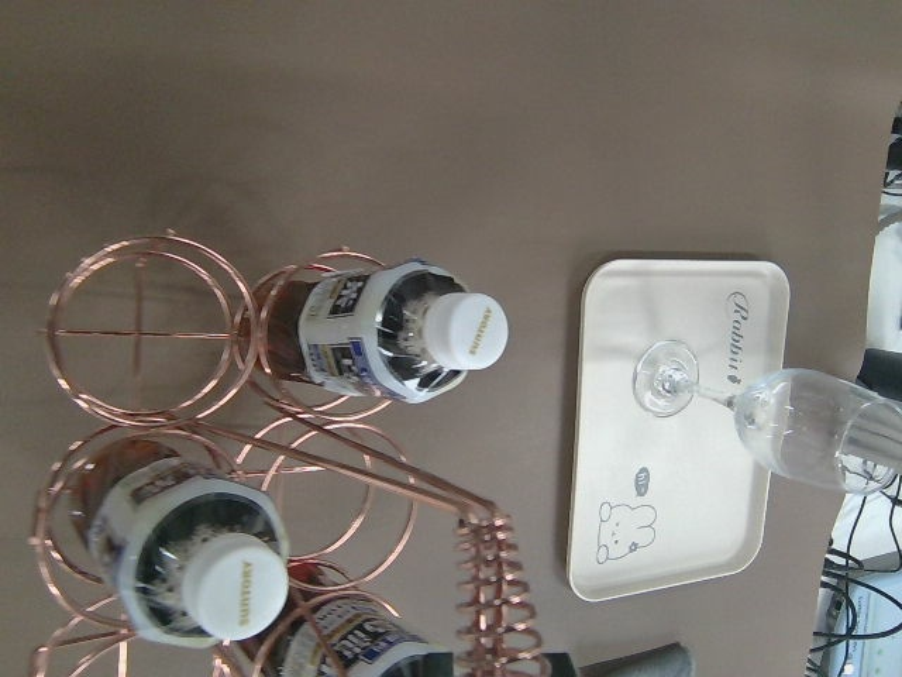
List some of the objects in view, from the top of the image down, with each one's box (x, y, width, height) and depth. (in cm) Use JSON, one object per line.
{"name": "copper wire bottle rack", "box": [30, 231, 520, 446], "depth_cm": 47.1}
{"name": "white rectangular tray", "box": [568, 260, 221, 341], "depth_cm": 60.8}
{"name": "bottle with white cap", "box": [264, 260, 243, 142], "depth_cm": 28.9}
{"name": "clear wine glass", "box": [633, 341, 269, 153], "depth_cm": 42.7}

